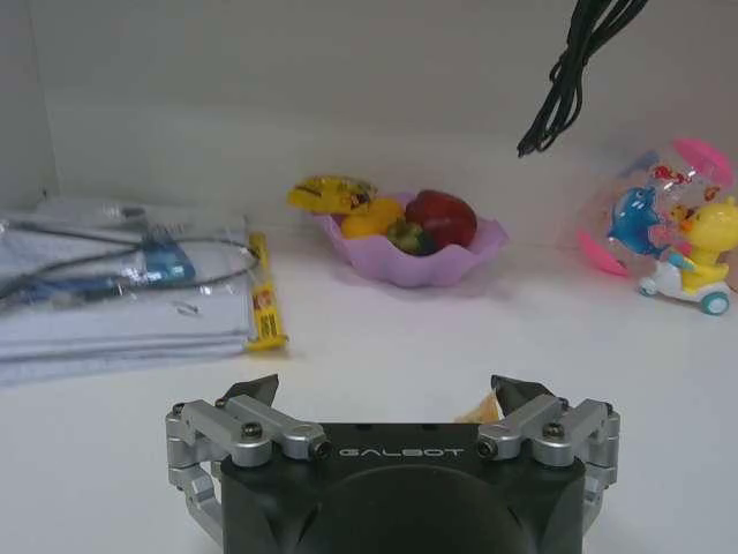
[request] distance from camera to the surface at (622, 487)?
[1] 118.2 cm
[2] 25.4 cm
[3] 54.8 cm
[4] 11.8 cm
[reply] 2
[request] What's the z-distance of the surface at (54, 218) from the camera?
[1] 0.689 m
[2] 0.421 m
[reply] 2
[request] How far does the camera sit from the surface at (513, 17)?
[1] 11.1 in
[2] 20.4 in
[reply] 2
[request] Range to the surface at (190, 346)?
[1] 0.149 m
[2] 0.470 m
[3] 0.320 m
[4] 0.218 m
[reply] 3
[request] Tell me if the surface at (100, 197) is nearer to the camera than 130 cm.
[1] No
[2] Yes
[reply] 2
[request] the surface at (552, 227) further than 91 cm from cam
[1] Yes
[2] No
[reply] 2
